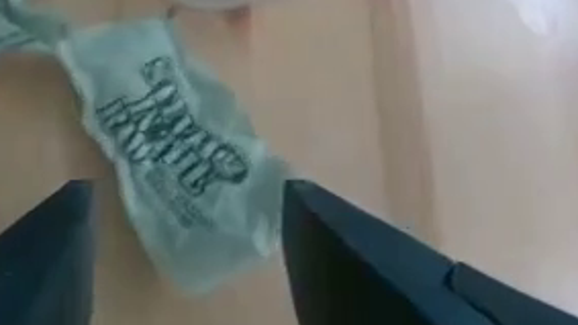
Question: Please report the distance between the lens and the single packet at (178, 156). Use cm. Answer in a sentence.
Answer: From the lens, the single packet at (178, 156) is about 12.7 cm away.

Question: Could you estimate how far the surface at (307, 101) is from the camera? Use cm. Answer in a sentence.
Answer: The range from the camera to the surface at (307, 101) is 15.1 cm.

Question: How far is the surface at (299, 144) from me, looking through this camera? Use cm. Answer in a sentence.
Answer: Measured from the camera, the surface at (299, 144) is 14.8 cm away.

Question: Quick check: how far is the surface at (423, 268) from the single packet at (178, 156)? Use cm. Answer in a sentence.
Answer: Measured point to point, the surface at (423, 268) and the single packet at (178, 156) are 5.9 cm apart.

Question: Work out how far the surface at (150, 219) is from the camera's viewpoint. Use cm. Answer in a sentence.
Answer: Seen from the camera, the surface at (150, 219) lies at a depth of 12.1 cm.

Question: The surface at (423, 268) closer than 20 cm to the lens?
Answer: Yes

